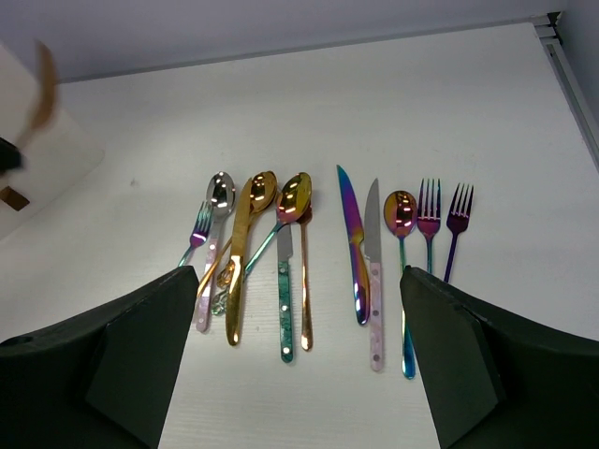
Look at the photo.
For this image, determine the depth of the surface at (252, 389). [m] About 0.380 meters
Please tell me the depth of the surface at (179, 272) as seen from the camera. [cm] About 13.3 centimeters
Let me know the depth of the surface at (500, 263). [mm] About 397 millimeters
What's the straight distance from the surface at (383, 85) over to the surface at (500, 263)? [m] About 0.312 meters
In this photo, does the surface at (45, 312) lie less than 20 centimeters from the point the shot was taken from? No
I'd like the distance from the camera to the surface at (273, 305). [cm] About 42.1 centimeters
